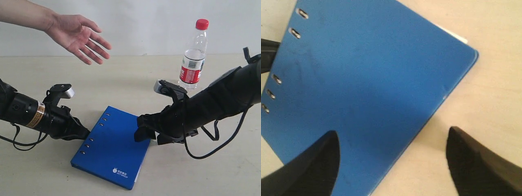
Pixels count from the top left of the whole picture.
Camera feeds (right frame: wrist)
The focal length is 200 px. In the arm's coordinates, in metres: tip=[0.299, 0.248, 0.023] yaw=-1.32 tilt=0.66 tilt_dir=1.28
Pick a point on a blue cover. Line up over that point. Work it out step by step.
Blue cover: at (371, 85)
Where the gripper would land: (405, 140)
Error right in the picture ≈ -0.027 m
Error up in the picture ≈ 0.035 m
Picture right, in the arm's axes = (cos(yaw), sin(yaw)) = (cos(-1.32), sin(-1.32)) = (0.248, -0.969)
Picture up, in the arm's axes = (-sin(yaw), cos(yaw)) = (0.969, 0.248)
Move = error right · picture right + error up · picture up = -0.027 · (0.248, -0.969) + 0.035 · (0.969, 0.248) = (0.027, 0.035) m
Goal = tip + move = (0.299, 0.248) + (0.027, 0.035) = (0.326, 0.283) m
Length of the move = √(0.027² + 0.035²) = 0.044 m
Lined up before the move (within 0.02 m)? 0.044 ≥ 0.02, so no
